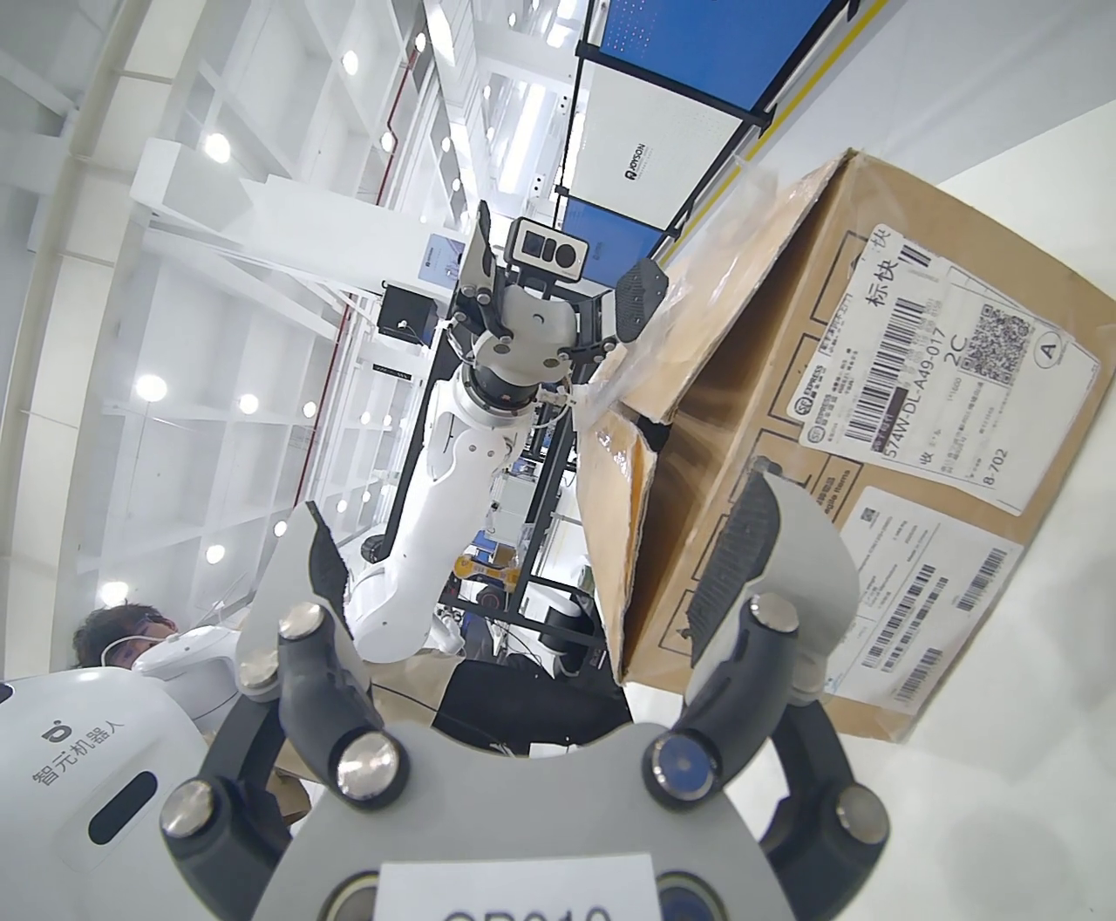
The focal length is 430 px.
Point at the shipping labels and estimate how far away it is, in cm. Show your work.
Position in the image: (952, 347)
Opposite edges: (901, 473), (993, 288)
Apparent size = sqrt((993 - 901)**2 + (473 - 288)**2) = 207 px
Actual size ~ 8.2 cm
Depth = focal length * actual size / apparent size = 430 * 8.2 / 207 = 17.0 cm
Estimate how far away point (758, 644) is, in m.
0.068
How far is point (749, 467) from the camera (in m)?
0.176
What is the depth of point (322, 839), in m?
0.048
